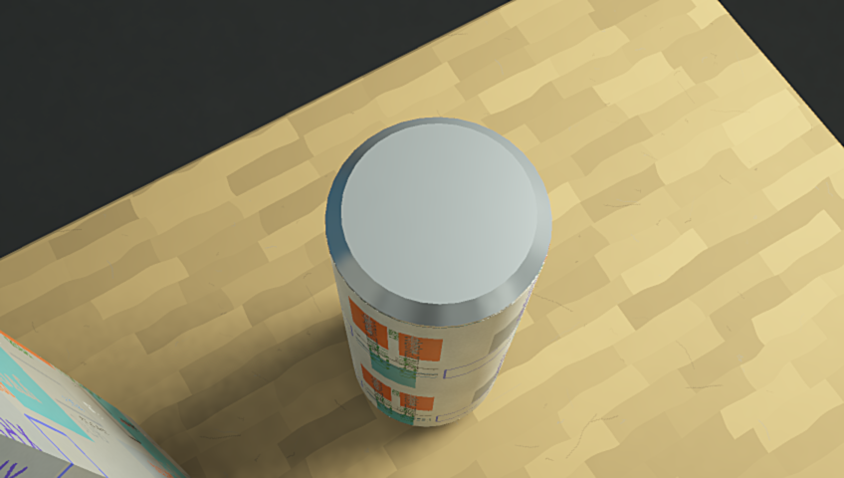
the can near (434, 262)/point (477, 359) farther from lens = Point (477, 359).
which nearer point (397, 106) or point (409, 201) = Point (409, 201).
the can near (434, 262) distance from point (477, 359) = 1.9 inches.
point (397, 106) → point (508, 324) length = 6.6 inches.
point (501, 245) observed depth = 8.1 inches.
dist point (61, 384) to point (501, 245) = 4.5 inches.
